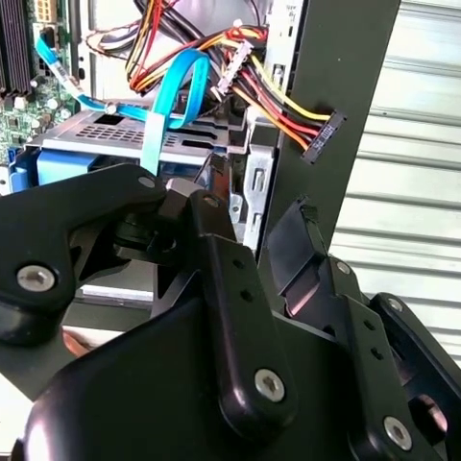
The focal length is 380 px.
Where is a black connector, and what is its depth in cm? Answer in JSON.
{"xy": [331, 127], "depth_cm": 15.7}
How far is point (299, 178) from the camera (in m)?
0.184
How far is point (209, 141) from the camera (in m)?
0.248
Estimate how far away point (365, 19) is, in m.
0.151
